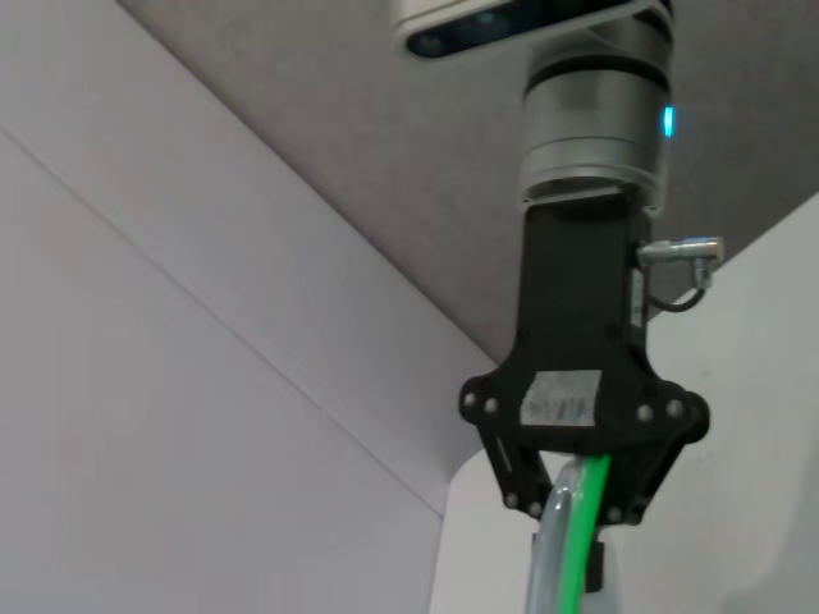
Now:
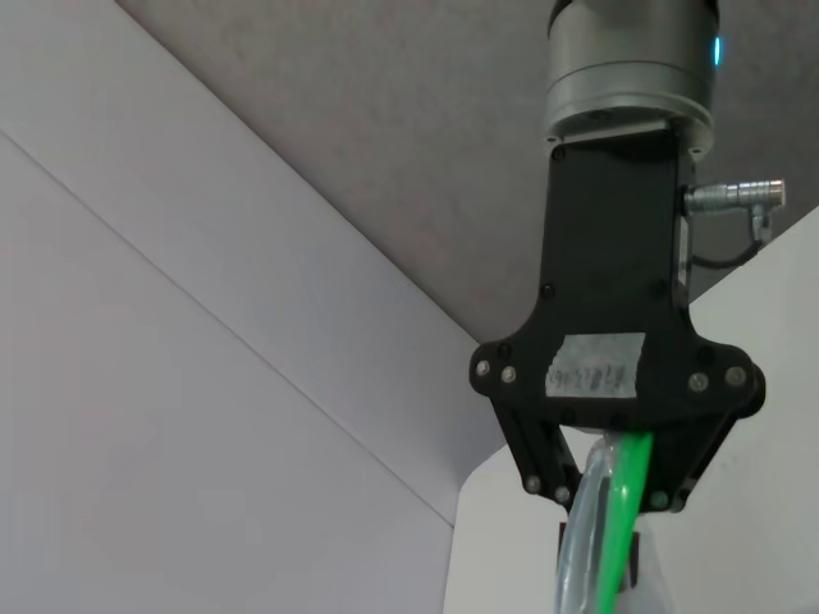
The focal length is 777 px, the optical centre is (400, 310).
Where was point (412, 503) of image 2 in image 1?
[403, 497]
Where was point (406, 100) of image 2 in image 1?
[401, 101]
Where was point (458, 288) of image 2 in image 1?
[452, 285]
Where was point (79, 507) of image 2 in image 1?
[81, 501]
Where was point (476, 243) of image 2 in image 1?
[469, 242]
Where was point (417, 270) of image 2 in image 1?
[411, 267]
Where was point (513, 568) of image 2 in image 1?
[500, 561]
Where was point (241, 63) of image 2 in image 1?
[239, 62]
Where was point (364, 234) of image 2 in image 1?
[359, 232]
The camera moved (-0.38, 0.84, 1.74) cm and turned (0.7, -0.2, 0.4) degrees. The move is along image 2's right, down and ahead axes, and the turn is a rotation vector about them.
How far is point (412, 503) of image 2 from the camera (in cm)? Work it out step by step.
In image 1: (403, 497)
Lens distortion: small
Without the rotation = (403, 497) rotated by (-0.7, 0.2, -0.4) degrees = (407, 507)
Parallax in x = 407 - 412 = -5 px, too small to triangulate
Estimated depth: about 72.0 cm
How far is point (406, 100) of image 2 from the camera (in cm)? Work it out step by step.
In image 1: (401, 101)
Lens distortion: small
Without the rotation = (401, 101) rotated by (-0.7, 0.2, -0.4) degrees = (402, 111)
Parallax in y = 111 - 100 = 11 px
Pixels from centre = 111 - 310 = -199 px
Depth = (focal length * move down - pixels from centre * move ahead) / parallax = (777 * 0.84 - (-199) * 1.74) / 11 = (652.68 - (-346.26)) / 11 = 998.94 / 11 = 90.8 cm
